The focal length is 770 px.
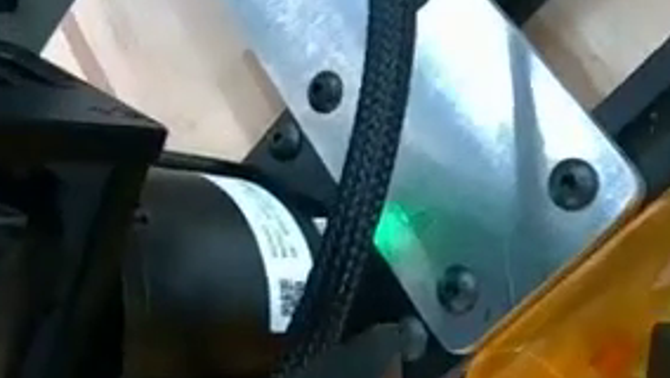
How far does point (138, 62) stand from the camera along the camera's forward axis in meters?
0.260

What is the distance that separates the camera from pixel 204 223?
136 millimetres

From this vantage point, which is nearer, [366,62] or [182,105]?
[366,62]

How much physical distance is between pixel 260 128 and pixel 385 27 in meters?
0.098

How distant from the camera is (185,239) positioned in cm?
13.0

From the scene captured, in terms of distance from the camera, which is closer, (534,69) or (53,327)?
(53,327)

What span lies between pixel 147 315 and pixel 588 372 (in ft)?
0.229

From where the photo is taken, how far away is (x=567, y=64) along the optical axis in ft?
0.534

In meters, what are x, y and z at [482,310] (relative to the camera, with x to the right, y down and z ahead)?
(0.028, 0.023, 0.142)

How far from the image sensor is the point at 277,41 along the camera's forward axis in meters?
0.186

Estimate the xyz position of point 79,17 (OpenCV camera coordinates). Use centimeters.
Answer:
(-8.6, -5.9, 28.2)

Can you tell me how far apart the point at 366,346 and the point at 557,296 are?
4.8cm

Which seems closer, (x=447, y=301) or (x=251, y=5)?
(x=447, y=301)

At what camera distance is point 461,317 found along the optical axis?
144mm

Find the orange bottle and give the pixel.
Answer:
(645, 317)

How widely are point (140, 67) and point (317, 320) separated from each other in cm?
14.8

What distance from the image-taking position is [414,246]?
153mm

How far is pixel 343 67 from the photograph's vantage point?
0.563 ft
